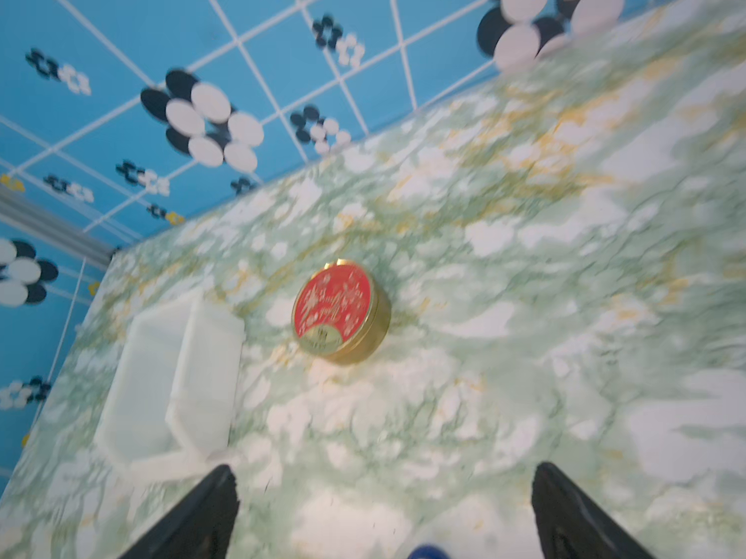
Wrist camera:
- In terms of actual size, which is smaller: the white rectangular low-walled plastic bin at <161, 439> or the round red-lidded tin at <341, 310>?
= round red-lidded tin
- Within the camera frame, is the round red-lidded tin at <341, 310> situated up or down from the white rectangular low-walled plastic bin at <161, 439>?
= up
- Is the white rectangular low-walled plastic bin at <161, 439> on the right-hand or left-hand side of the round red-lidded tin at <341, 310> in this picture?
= left
